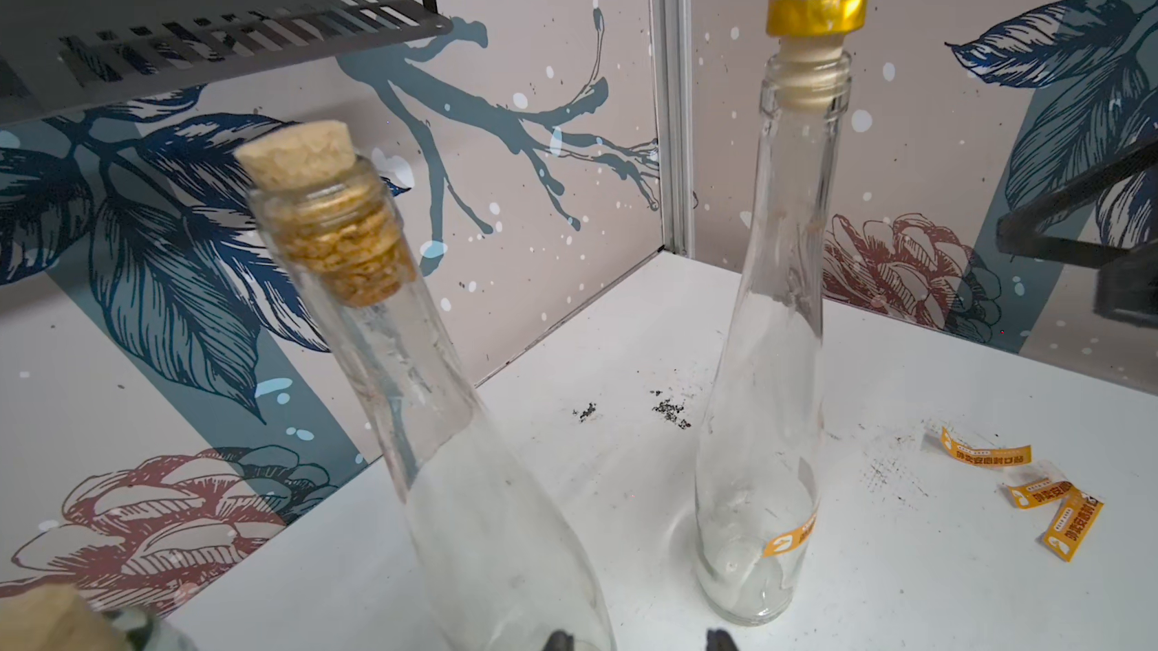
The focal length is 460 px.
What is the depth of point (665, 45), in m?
0.634
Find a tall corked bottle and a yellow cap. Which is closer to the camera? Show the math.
Tall corked bottle: pixel (762, 429), depth ≈ 22.6 cm
Yellow cap: pixel (808, 14), depth ≈ 13.7 cm
Comparison: 13.7 < 22.6
Closer: yellow cap
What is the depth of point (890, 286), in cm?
63.8
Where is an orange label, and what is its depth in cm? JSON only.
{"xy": [991, 458], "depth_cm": 41.7}
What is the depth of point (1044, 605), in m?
0.330
